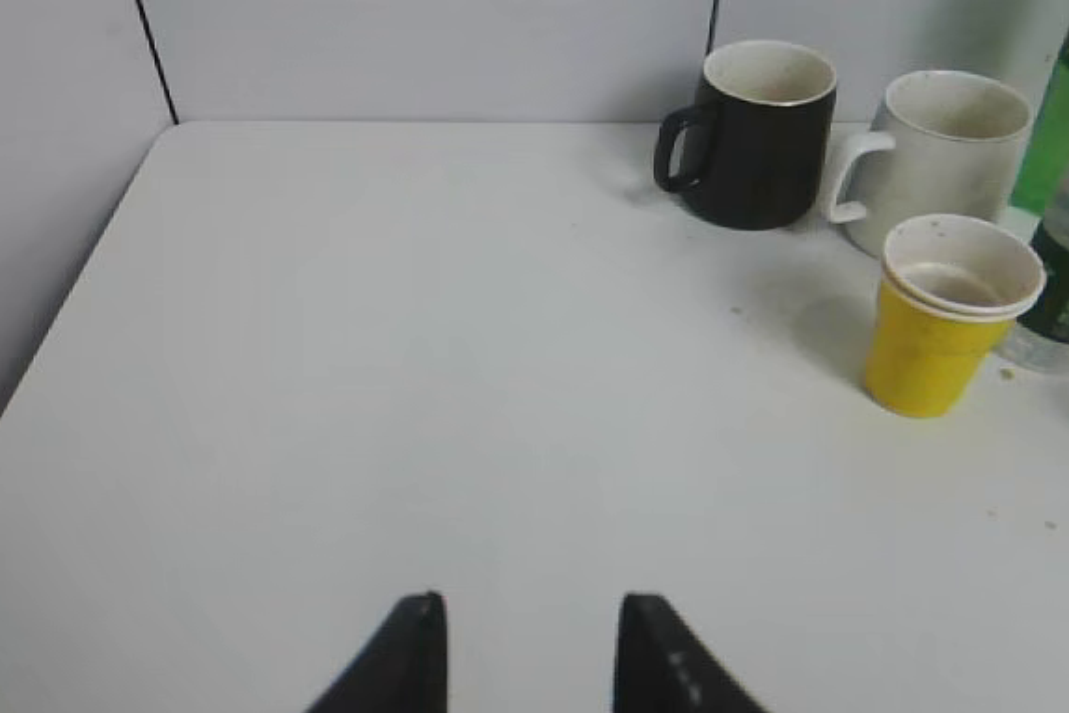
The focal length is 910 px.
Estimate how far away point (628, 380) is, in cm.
49.6
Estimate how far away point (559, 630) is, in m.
0.391
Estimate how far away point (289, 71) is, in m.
0.659
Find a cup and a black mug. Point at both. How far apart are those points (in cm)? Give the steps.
Cup: at (941, 149), depth ~ 51.0 cm
Black mug: at (758, 120), depth ~ 53.8 cm
Offset in the image plane ~ 9.6 cm
Depth offset = 53.8 - 51.0 = 2.8 cm
Total distance = sqrt(offset in the image plane**2 + depth offset**2) = sqrt(9.6**2 + 2.8**2) = 10.0 cm
